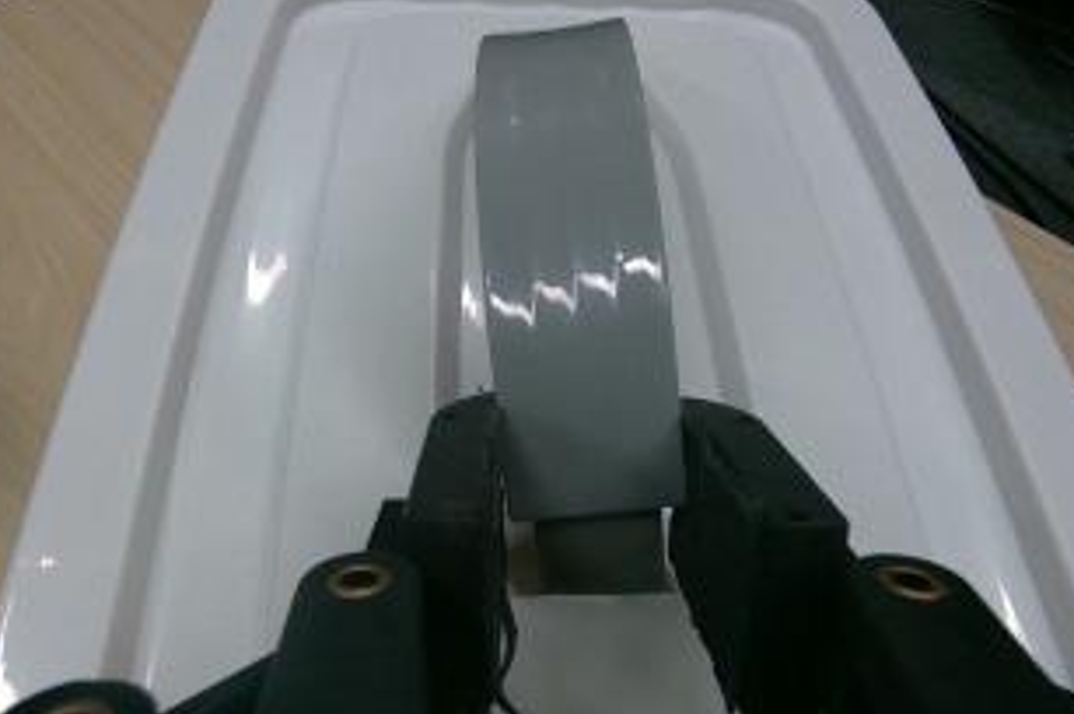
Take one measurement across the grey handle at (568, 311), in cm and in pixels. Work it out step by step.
Physical size: about 2.3 cm
Edge pixels: (489, 319), (670, 301)
Apparent size = sqrt((670 - 489)^2 + (319 - 301)^2) = 182 px
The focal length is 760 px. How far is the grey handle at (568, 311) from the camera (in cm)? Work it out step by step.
Distance from the camera = focal length * physical size / apparent size = 760 * 2.3 / 182 = 9.6 cm
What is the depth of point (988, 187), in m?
1.313
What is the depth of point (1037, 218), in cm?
127.4
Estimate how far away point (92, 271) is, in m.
0.307
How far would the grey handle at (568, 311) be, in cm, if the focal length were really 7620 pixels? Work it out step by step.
Distance from the camera = focal length * physical size / apparent size = 7620 * 2.3 / 182 = 96.3 cm
